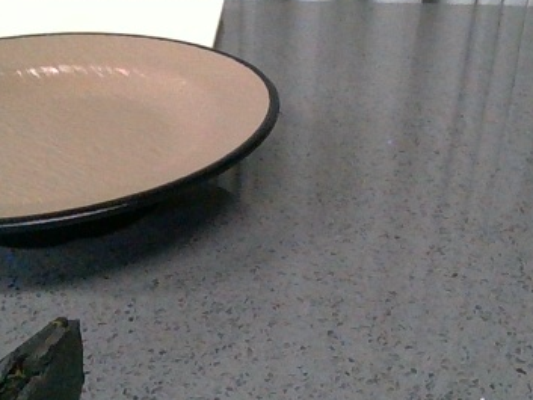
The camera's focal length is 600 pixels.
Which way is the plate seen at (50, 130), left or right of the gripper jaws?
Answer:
left
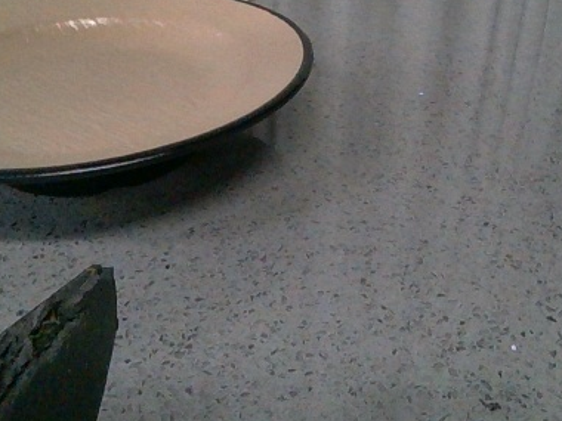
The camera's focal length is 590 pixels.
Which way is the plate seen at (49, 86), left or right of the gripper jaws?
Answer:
left
